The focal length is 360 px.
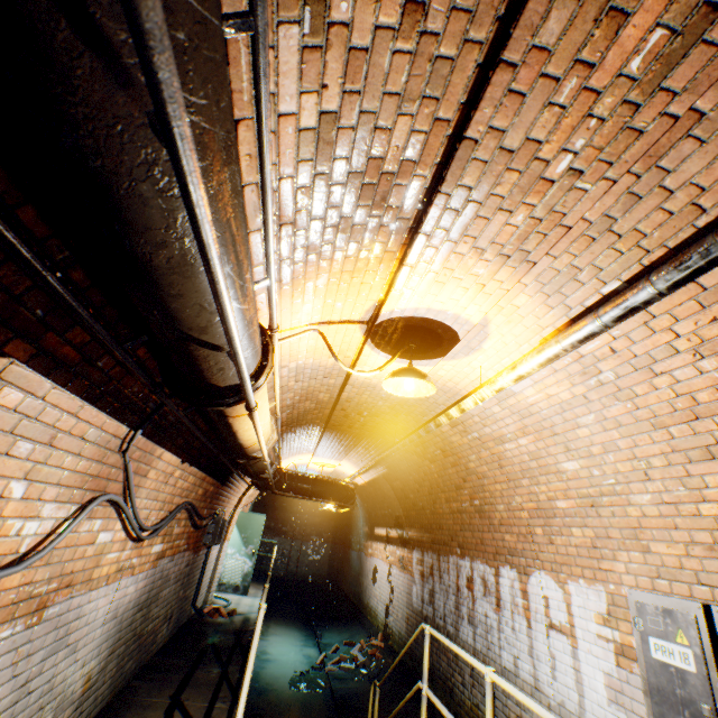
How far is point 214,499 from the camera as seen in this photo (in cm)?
670

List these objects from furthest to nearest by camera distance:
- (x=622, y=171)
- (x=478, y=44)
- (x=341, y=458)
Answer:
1. (x=341, y=458)
2. (x=622, y=171)
3. (x=478, y=44)

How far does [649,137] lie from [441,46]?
0.99 m

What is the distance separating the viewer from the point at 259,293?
101 inches

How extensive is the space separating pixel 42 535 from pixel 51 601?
673 millimetres

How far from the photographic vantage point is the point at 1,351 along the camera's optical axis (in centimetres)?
144

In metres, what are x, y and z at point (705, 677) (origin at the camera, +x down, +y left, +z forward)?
(2.03, -2.21, 2.29)

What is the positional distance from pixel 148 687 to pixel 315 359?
14.7 ft

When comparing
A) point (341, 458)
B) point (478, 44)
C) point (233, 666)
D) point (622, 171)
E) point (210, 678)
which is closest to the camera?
point (478, 44)

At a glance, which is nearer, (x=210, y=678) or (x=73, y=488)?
(x=73, y=488)

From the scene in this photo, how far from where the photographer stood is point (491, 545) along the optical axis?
17.2 ft

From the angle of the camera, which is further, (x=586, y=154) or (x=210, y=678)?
(x=210, y=678)

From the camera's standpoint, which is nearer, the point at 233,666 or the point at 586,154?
the point at 586,154

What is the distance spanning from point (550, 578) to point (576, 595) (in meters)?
0.38

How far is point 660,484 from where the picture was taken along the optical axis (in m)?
2.84

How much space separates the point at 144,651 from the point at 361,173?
6345 mm

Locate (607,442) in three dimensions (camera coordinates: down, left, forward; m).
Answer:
(0.73, -2.18, 3.15)

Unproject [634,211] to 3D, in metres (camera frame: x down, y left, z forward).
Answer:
(-0.81, -1.51, 1.97)

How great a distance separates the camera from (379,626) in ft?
32.0

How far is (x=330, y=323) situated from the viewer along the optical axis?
341 cm

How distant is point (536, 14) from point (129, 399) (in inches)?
114

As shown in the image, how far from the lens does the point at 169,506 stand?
4.32 meters

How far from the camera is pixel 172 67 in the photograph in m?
0.49
